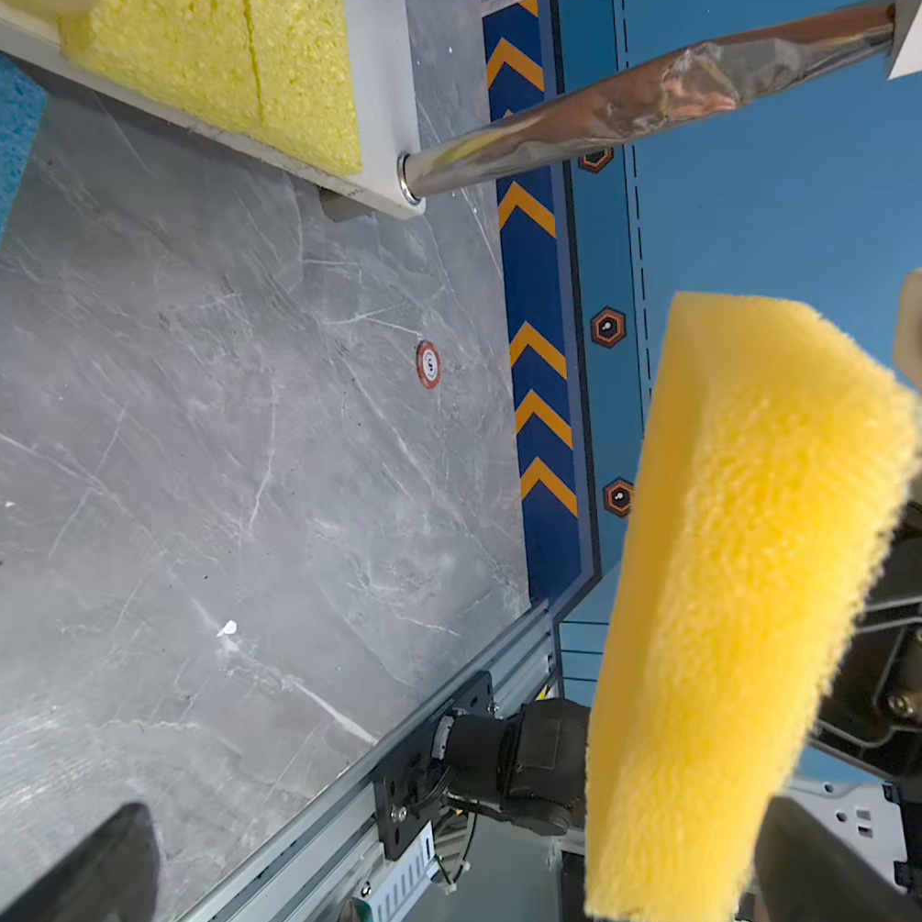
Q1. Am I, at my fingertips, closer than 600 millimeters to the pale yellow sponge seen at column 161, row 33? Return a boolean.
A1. true

